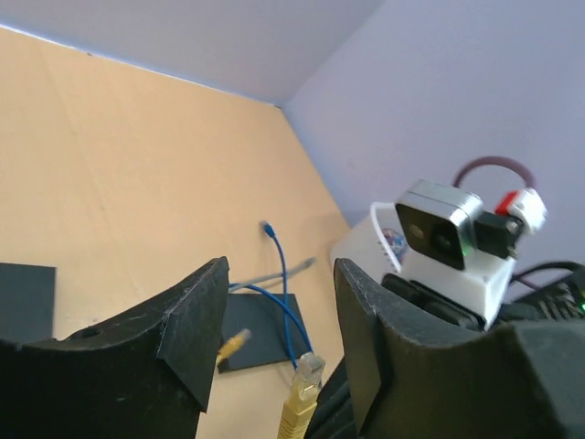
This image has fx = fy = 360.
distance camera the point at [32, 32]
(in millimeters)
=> 531 mm
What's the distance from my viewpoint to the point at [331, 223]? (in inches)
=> 33.9 in
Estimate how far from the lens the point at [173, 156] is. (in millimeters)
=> 599 mm
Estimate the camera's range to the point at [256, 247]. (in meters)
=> 0.621 m
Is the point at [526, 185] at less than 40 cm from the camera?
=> no
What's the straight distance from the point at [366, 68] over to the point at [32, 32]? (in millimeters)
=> 680 mm
